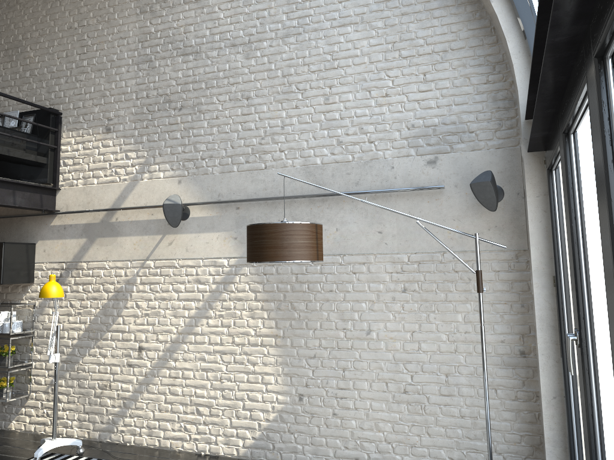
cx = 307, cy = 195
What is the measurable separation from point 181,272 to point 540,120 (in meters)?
3.42

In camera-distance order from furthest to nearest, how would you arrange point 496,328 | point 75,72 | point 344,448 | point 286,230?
point 75,72, point 344,448, point 496,328, point 286,230

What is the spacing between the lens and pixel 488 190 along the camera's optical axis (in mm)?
3820

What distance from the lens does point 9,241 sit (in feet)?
19.0

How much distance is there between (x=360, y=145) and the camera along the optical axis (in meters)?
4.52

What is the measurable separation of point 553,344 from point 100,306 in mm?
4083

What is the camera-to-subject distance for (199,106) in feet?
16.9

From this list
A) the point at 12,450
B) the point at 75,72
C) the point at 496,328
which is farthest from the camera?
the point at 75,72

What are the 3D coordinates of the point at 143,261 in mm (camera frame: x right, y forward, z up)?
(-1595, 5159, -641)

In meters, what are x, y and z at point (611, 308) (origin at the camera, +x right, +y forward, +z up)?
(0.91, 1.59, -0.34)

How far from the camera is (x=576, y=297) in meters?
2.43

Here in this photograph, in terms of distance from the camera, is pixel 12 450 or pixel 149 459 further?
pixel 12 450

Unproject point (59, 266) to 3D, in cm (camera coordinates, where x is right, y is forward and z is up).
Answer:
(-257, 551, -74)

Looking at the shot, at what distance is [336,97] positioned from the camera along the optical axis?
4.64 meters

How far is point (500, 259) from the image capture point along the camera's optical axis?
4014mm

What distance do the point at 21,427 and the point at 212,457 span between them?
7.41ft

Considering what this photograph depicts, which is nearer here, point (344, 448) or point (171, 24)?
point (344, 448)

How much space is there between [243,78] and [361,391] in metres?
2.97

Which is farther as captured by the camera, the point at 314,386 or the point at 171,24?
the point at 171,24

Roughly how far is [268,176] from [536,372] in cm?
266

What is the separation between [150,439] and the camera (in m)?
4.90

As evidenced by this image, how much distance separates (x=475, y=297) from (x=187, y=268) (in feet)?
8.48

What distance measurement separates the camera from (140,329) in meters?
5.07
